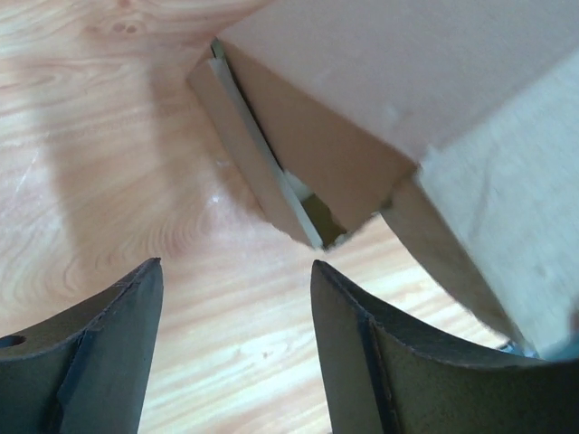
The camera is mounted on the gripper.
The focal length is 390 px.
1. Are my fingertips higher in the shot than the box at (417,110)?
no
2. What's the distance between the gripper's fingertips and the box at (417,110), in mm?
84
